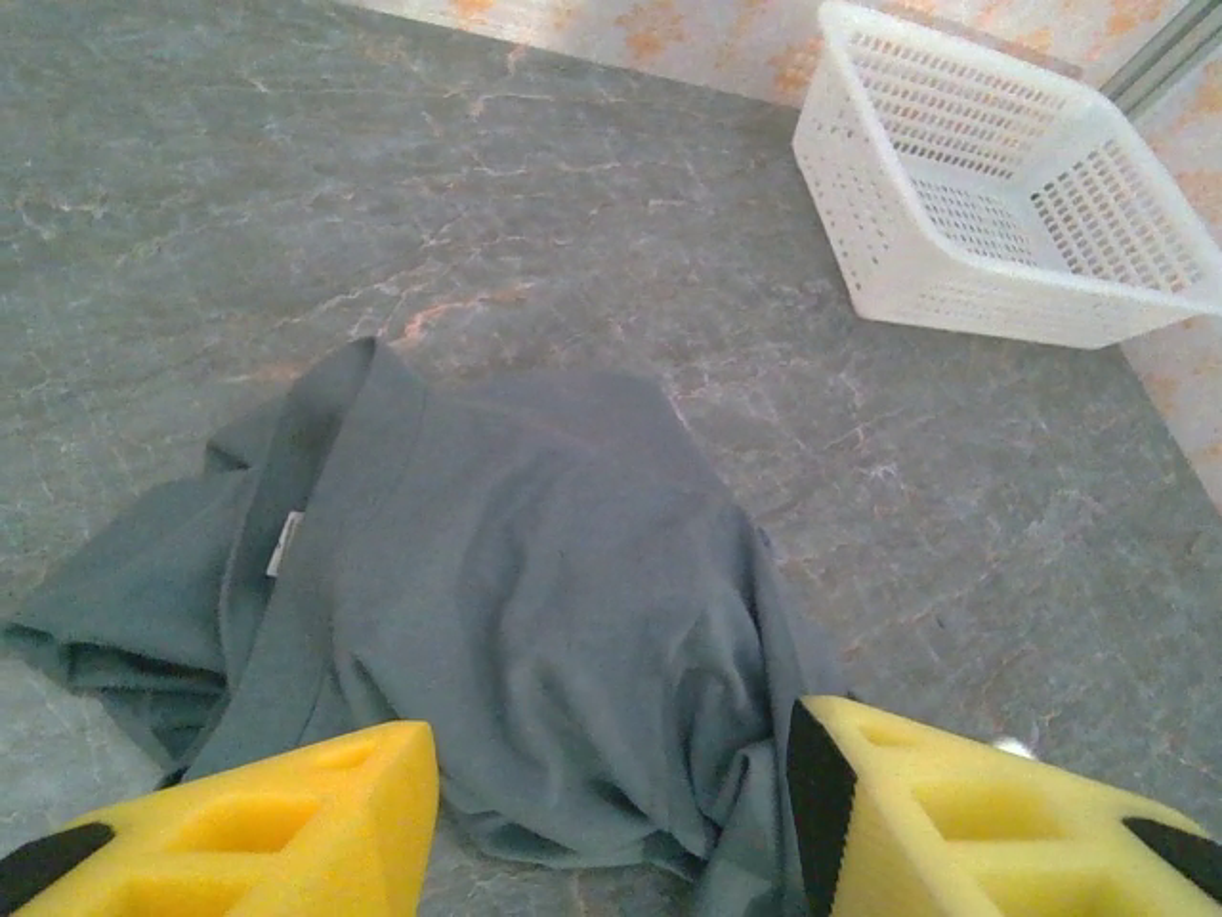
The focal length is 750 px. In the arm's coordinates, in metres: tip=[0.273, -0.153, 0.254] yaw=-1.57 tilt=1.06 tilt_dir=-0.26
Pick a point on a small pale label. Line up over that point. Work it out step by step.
Small pale label: pixel (283, 545)
Spot straight below the gripper: (362, 858)
Error right in the picture ≈ -0.050 m
Error up in the picture ≈ 0.095 m
Picture right, in the arm's axes = (cos(yaw), sin(yaw)) = (cos(-1.57), sin(-1.57)) = (0.001, -1.000)
Picture up, in the arm's axes = (-sin(yaw), cos(yaw)) = (1.000, 0.001)
Move = error right × picture right + error up × picture up = -0.050 × (0.001, -1.000) + 0.095 × (1.000, 0.001) = (0.095, 0.050) m
Goal = tip + move = (0.273, -0.153) + (0.095, 0.050) = (0.368, -0.103) m
Distance to move = √(0.095² + 0.050²) = 0.107 m
Lined up before the move (within 0.02 m)? 0.107 ≥ 0.02, so no
